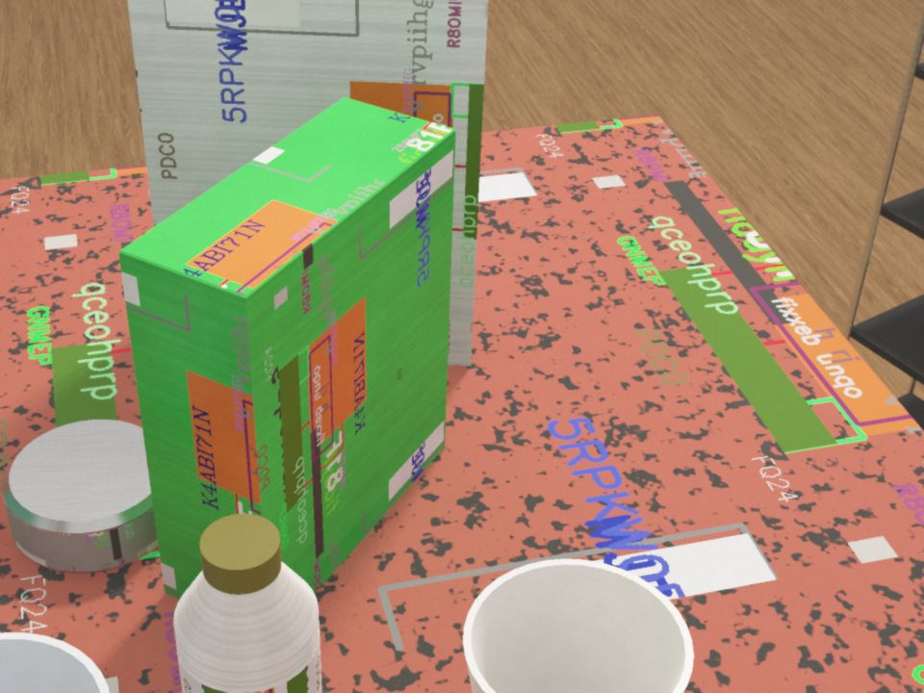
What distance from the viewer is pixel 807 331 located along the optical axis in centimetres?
86.5

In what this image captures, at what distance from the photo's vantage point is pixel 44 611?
2.152 ft

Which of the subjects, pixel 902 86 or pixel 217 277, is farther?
pixel 902 86

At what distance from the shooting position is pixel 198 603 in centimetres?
52.1

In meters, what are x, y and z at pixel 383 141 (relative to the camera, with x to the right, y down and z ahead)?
(-0.036, -0.095, 0.633)

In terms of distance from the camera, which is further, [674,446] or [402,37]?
[674,446]

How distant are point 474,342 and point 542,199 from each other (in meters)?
0.184

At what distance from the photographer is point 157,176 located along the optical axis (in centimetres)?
75.1

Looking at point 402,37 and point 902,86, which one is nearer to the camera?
point 402,37

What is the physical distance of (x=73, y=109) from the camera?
9.742 ft

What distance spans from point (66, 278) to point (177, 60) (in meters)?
0.231

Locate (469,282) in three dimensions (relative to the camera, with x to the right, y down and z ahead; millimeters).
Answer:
(4, -37, 787)

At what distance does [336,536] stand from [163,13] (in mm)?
278

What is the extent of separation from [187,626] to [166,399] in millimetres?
107

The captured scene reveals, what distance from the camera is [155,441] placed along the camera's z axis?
0.606 m

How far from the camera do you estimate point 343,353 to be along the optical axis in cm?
61.5

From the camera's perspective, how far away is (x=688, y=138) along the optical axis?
295.8cm
